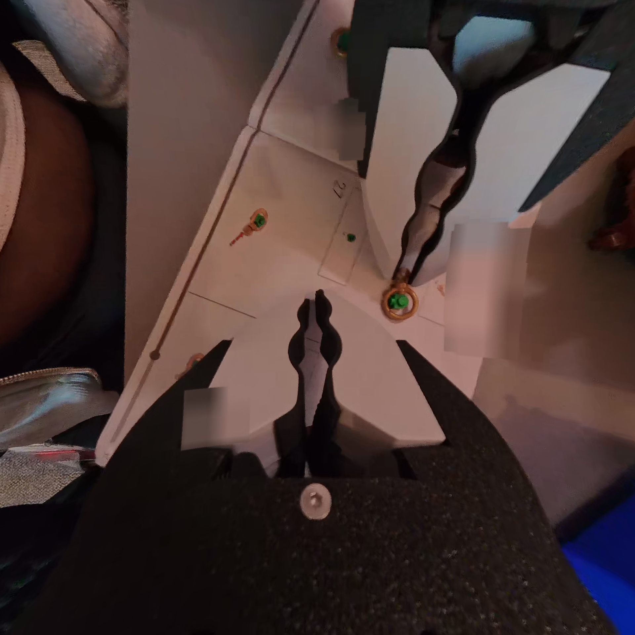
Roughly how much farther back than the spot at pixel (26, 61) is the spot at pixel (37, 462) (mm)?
589
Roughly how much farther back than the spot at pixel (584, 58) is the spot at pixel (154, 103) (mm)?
73
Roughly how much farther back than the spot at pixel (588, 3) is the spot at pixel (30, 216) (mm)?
87
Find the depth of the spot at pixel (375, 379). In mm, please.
80
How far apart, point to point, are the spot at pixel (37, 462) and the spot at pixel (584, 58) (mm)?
1219
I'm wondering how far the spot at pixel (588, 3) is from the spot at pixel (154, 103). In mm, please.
183
